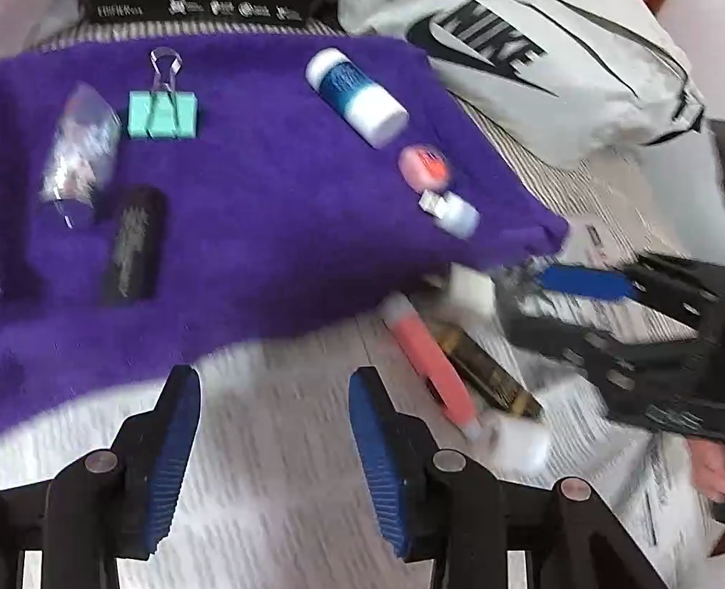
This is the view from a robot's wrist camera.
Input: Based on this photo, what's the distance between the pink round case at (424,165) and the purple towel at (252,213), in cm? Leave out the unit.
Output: 12.0
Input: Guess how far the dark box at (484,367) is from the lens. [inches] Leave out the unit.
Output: 9.3
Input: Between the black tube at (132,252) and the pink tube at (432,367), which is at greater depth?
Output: pink tube
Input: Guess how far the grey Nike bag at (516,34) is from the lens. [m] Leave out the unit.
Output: 0.318
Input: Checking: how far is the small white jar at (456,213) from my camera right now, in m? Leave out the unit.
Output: 0.267
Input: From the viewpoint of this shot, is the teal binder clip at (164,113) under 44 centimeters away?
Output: Yes
